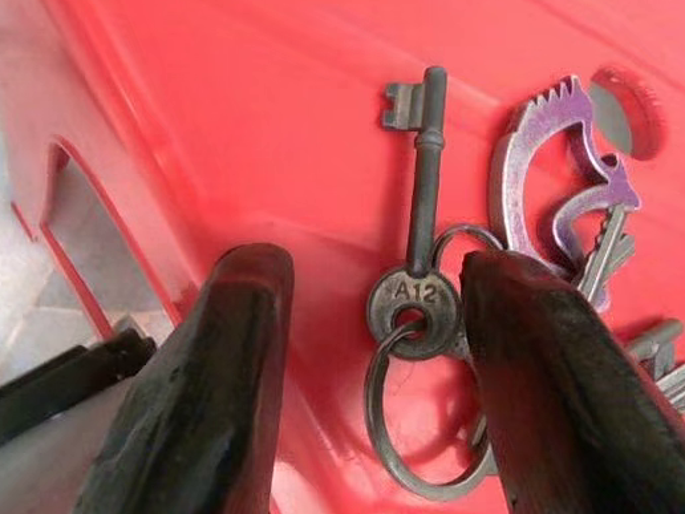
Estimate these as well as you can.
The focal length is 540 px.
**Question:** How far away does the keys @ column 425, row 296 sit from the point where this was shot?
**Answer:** 10.8cm.

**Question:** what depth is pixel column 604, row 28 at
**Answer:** 14.9cm.

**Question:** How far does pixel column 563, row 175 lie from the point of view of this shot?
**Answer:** 13.7cm.

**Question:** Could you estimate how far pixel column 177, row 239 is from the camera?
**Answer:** 10.3cm.

